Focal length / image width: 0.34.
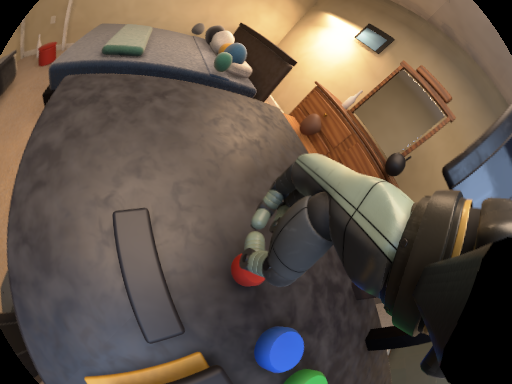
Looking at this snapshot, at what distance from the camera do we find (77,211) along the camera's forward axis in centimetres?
13.5

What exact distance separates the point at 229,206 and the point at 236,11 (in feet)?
9.912

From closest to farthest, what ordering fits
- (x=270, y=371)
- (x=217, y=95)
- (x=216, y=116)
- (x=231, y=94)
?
(x=270, y=371), (x=216, y=116), (x=217, y=95), (x=231, y=94)

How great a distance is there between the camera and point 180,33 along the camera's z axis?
4.938 ft

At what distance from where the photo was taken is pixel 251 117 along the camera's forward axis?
0.464 m

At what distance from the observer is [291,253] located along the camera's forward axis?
0.314 feet

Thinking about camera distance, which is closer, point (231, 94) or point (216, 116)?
point (216, 116)

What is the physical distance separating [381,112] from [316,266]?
131.1 cm

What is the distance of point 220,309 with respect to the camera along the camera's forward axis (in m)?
0.186

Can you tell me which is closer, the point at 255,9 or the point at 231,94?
the point at 231,94

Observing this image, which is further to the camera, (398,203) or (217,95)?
(217,95)

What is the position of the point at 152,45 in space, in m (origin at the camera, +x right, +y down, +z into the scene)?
(-0.961, -1.360, 1.008)

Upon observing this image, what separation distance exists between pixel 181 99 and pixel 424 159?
203.0cm

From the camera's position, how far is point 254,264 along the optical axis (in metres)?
0.135

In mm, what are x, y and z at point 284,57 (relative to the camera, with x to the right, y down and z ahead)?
(266, -1257, 1282)

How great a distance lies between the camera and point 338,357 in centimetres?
22.1

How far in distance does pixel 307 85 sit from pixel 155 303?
2703mm

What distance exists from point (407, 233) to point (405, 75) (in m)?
1.570

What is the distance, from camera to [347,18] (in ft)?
4.408

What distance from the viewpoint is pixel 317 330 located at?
0.238 meters

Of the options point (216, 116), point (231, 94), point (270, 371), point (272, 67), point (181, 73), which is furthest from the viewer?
point (272, 67)

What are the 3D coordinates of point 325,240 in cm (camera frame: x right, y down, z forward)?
(3.8, 2.6, 8.7)

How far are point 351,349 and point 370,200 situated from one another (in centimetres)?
44.6
